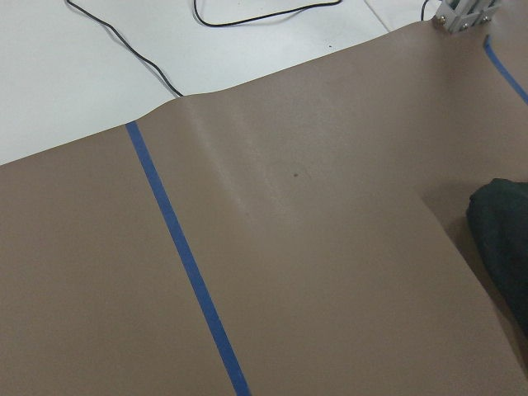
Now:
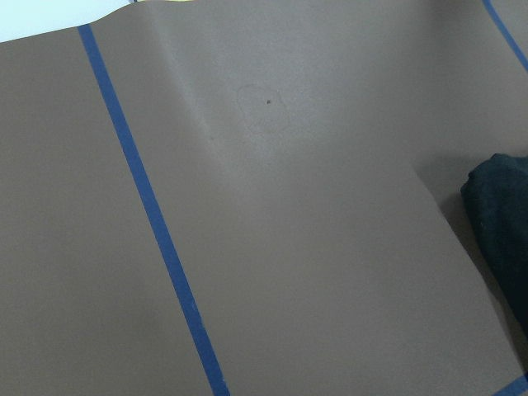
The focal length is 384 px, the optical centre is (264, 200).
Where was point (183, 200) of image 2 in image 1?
[224, 273]
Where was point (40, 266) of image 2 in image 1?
[103, 343]
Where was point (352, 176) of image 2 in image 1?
[379, 239]
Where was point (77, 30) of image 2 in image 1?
[125, 127]
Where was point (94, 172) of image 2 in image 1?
[145, 253]
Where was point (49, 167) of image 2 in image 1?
[108, 252]
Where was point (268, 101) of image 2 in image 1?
[295, 175]
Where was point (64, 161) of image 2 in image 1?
[120, 245]
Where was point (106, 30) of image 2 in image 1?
[149, 125]
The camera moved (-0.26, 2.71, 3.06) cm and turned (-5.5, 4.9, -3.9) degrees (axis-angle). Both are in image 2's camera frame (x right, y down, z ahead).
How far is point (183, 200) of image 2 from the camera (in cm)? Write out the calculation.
Same point in image 1: (224, 273)
Lens distortion: small
With the camera's turn undone = (224, 273) rotated by (5.5, -4.9, 3.9) degrees = (188, 232)
Disparity in y = 232 - 200 = 32 px
Pixels from centre = 232 - 200 = 32 px
Depth = (focal length · move down - pixels from centre · move ahead) / disparity = (384 · 2.71 - 32 · 3.06) / 32 = (1040.64 - 97.92) / 32 = 942.72 / 32 = 29.5 cm
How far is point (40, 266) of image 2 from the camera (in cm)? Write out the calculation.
Same point in image 1: (103, 343)
Lens distortion: small
With the camera's turn undone = (103, 343) rotated by (5.5, -4.9, 3.9) degrees = (60, 295)
Disparity in y = 295 - 266 = 29 px
Pixels from centre = 295 - 200 = 95 px
Depth = (focal length · move down - pixels from centre · move ahead) / disparity = (384 · 2.71 - 95 · 3.06) / 29 = (1040.64 - 290.7) / 29 = 749.94 / 29 = 25.9 cm
